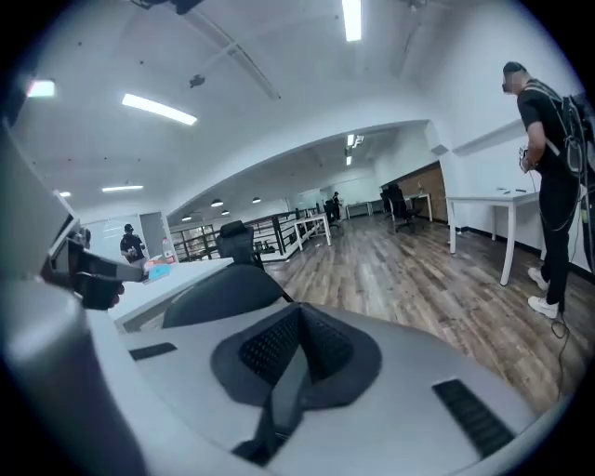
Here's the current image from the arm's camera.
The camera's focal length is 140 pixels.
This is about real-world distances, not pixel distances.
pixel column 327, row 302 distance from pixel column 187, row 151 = 527 cm
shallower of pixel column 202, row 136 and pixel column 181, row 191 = pixel column 202, row 136
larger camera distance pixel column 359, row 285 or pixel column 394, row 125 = pixel column 394, row 125
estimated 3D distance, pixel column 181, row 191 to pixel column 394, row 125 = 605 cm
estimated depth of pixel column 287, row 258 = 310 cm
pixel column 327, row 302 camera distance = 133 cm
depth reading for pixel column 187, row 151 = 325 cm
